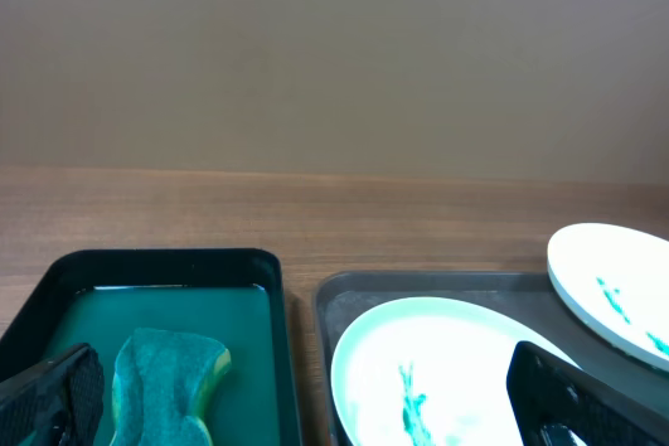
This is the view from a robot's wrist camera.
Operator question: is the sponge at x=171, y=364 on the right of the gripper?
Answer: nope
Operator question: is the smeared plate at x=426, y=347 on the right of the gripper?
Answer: yep
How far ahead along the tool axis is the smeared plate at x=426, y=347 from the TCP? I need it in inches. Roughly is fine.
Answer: 7 in
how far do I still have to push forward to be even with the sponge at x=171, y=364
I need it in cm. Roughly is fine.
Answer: 12 cm
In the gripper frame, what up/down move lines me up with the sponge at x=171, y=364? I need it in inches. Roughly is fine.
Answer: down by 5 in
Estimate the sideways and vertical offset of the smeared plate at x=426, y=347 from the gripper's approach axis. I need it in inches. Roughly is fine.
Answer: right by 4 in, down by 6 in
